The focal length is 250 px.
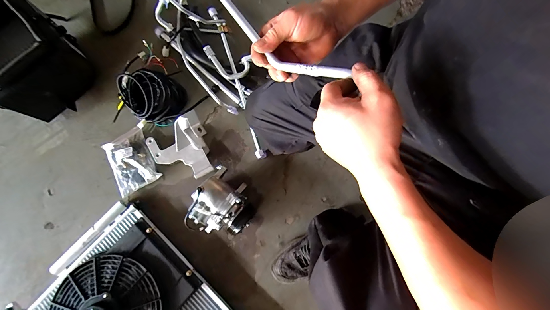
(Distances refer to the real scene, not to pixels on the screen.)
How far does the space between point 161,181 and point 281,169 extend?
1.184ft

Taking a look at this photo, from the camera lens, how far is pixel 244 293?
0.684 metres

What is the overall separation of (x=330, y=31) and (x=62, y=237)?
877 millimetres

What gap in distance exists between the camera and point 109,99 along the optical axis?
0.827 m

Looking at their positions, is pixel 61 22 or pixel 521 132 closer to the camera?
pixel 521 132

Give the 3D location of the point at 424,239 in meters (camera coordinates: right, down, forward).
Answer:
(0.129, 0.073, 0.218)

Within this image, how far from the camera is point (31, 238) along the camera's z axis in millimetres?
722

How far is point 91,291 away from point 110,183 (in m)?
0.292

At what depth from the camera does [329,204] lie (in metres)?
0.727

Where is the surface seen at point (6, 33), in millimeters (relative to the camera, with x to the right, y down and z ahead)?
(-728, -329, 681)

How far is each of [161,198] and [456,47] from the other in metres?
0.749

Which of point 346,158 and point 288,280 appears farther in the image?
point 288,280

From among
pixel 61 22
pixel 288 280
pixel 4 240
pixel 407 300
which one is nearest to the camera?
pixel 407 300

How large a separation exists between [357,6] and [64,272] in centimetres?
92.3

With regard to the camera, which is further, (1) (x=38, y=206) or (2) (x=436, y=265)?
(1) (x=38, y=206)

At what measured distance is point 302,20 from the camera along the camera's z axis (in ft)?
1.030

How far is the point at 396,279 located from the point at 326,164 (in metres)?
0.484

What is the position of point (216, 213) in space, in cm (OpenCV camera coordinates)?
(-14.8, 14.8, 63.2)

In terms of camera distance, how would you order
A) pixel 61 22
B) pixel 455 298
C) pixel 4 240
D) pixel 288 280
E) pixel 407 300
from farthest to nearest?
pixel 61 22
pixel 4 240
pixel 288 280
pixel 407 300
pixel 455 298

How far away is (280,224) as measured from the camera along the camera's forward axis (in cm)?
72.2

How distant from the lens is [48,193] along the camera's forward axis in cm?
75.0

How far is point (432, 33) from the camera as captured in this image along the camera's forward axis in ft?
1.002

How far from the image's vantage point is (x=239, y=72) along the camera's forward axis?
0.736m
